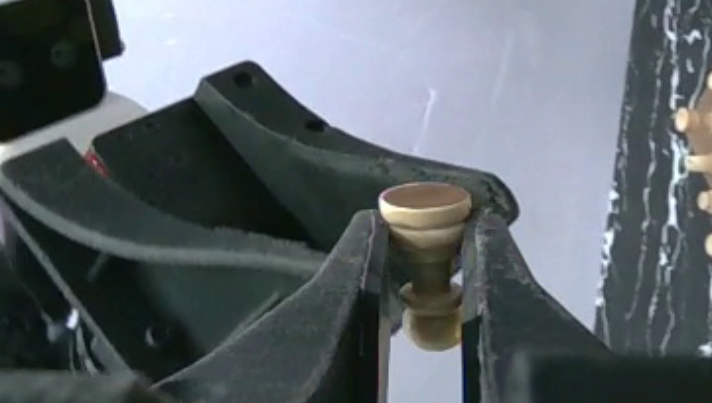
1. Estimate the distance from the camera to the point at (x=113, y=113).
11.3 inches
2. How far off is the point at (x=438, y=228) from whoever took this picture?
5.4 inches
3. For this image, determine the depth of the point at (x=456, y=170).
8.9 inches
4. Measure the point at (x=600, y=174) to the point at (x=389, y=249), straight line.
23.0 inches
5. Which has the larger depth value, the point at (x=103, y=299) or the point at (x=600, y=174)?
The point at (x=600, y=174)
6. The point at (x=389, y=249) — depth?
5.1 inches
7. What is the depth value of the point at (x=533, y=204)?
28.1 inches
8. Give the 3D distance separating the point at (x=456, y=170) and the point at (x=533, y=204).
19.8 inches
